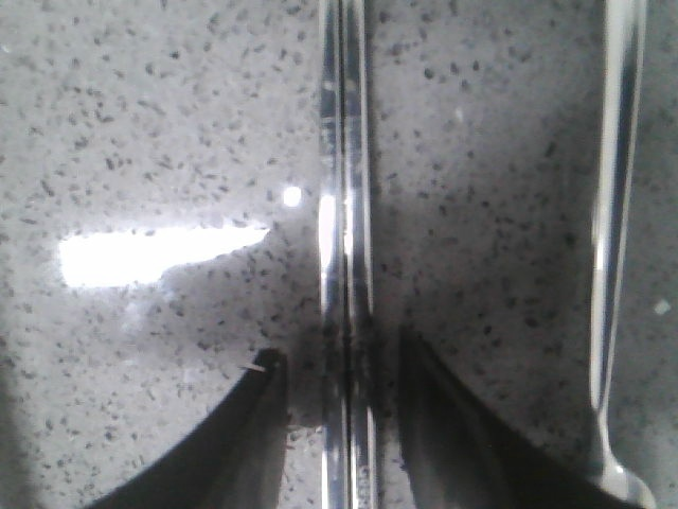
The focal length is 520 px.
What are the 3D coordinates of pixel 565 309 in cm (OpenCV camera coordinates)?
(5.3, 1.5, 12.1)

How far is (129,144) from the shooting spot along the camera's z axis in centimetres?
11.6

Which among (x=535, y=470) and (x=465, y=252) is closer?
(x=535, y=470)

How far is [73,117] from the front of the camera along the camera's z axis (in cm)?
11.5

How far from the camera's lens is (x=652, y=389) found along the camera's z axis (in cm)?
12.5

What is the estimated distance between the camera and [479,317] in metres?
0.122

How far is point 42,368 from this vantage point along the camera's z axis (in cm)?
13.0

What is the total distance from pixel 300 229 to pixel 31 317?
0.069m

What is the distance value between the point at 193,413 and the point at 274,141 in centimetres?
7.0

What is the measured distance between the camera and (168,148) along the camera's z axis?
116 mm

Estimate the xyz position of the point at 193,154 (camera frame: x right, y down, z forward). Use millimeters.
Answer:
(-32, -20, 116)

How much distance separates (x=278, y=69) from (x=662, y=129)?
3.24 inches

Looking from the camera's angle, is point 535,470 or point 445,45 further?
point 445,45

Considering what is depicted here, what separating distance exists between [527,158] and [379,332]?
2.02 inches

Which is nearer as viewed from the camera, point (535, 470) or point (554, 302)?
point (535, 470)

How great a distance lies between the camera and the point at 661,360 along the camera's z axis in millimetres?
123

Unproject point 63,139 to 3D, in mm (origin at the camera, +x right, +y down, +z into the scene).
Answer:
(-60, -23, 117)

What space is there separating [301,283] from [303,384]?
0.026m

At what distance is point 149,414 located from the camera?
0.433 feet

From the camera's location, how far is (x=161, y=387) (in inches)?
5.12

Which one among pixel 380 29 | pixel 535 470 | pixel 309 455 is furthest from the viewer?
pixel 309 455

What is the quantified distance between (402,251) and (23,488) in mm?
118

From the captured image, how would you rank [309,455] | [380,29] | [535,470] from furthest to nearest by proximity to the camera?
[309,455] > [380,29] > [535,470]
